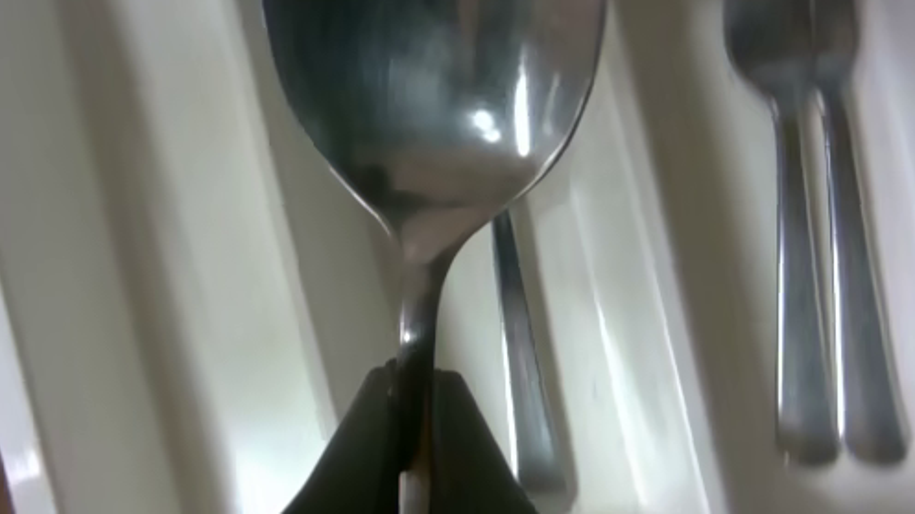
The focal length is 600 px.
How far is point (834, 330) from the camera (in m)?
0.202
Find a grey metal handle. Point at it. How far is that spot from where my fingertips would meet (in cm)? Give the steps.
Where the fingertips would meet: pixel (410, 399), depth ≈ 9.5 cm
Grey metal handle: pixel (873, 420), depth ≈ 20.0 cm
Ahead = object depth - fingertip depth = 20.0 - 9.5 = 10.5 cm
Right of the fingertips ≈ 15.7 cm
Down from the fingertips ≈ 4.7 cm
Straight-line distance = √(ahead² + right² + down²) = √(10.5² + 15.7² + 4.7²) = 19.5 cm
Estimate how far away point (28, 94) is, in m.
0.244
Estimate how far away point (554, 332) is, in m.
0.214
